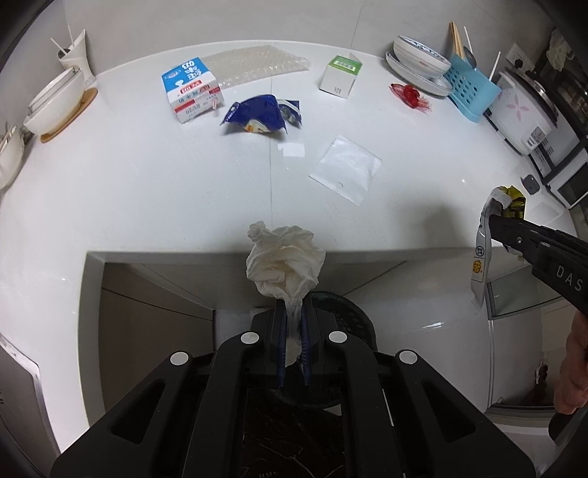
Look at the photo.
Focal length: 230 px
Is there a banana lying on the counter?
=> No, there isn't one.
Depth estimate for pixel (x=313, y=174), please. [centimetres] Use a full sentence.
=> The camera is separated from pixel (x=313, y=174) by 22.7cm.
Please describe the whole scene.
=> A black gripper holds a crumpled white piece of material in front of a white countertop with an open space below it. Small cartons, wrappers and bubble wrap are scattered on the counter, with dishes and an appliance around the edges. On the right, a hand and another black gripper holding a wrapper can be seen.
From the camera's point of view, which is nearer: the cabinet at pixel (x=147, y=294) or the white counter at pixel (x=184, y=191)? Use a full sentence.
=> Of the cabinet at pixel (x=147, y=294) and the white counter at pixel (x=184, y=191), nearest the camera position is the white counter.
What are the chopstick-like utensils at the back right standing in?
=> A blue holder.
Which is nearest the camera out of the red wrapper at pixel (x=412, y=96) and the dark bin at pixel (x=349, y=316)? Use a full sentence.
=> Looking at the red wrapper at pixel (x=412, y=96) and the dark bin at pixel (x=349, y=316), the camera sits closer to the red wrapper.
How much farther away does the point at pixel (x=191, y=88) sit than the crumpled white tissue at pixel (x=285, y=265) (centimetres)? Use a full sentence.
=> Depth-wise, the point at pixel (x=191, y=88) exceeds the crumpled white tissue at pixel (x=285, y=265) by 10.0cm.
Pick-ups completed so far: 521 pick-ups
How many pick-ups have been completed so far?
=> So far, 521 pick-ups have been completed.
